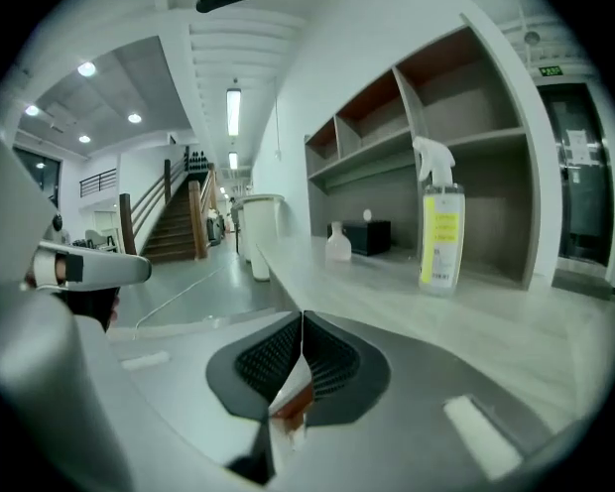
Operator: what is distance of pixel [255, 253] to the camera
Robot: 1.268 metres
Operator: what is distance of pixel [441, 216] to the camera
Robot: 0.166 metres
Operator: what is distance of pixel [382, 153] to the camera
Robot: 0.428 metres
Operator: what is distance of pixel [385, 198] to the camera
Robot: 0.520 metres
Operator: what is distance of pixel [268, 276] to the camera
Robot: 1.256 metres
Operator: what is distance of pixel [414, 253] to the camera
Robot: 0.399 metres
